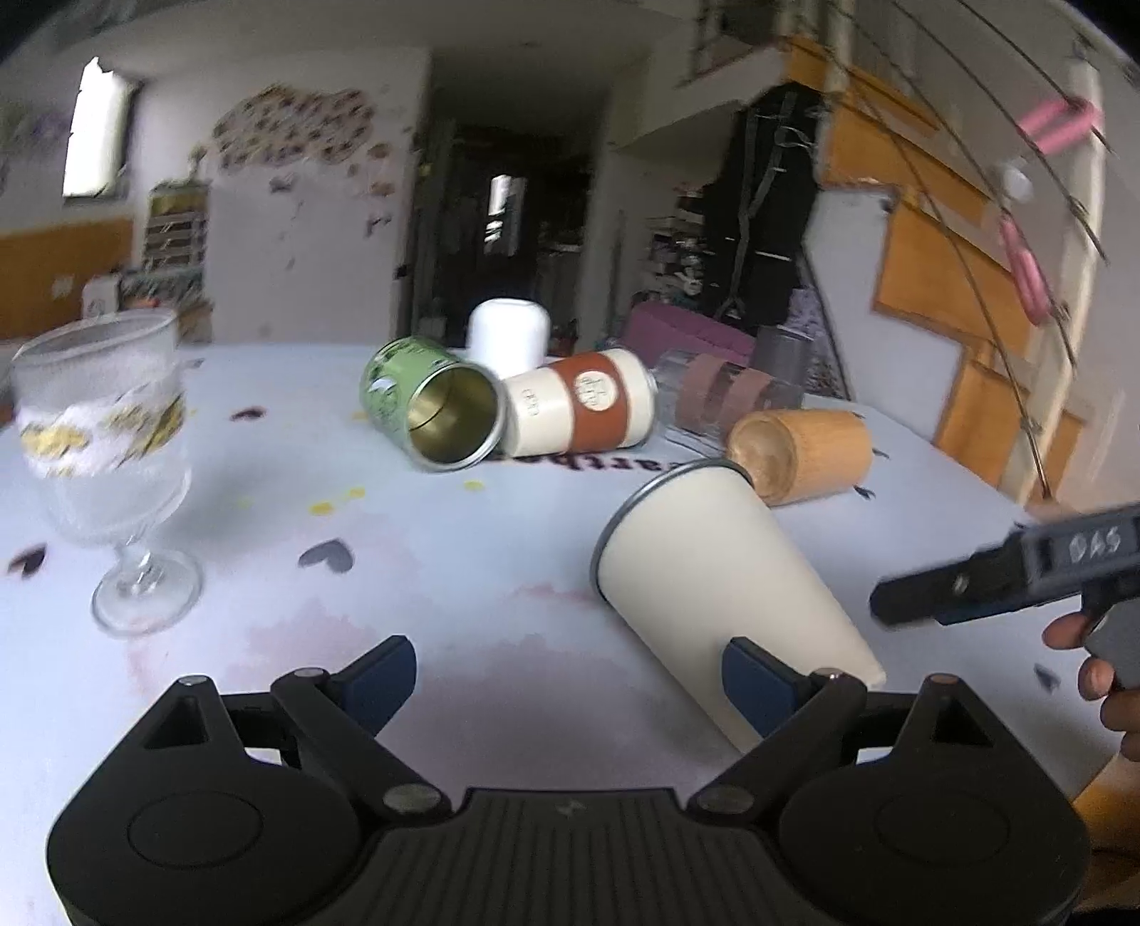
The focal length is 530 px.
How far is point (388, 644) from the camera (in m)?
0.127
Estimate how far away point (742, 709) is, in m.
0.124
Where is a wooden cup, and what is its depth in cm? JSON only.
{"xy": [801, 454], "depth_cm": 33.4}
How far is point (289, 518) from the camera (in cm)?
26.4
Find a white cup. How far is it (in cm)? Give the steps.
Location: (695, 560)
Edge pixels: (658, 659), (803, 556)
Apparent size = sqrt((803 - 658)^2 + (659 - 556)^2) = 178 px
True size ≈ 6.7 cm
Distance from the camera = focal length * true size / apparent size = 530 * 6.7 / 178 = 19.9 cm
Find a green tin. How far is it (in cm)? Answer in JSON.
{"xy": [441, 407], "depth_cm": 34.9}
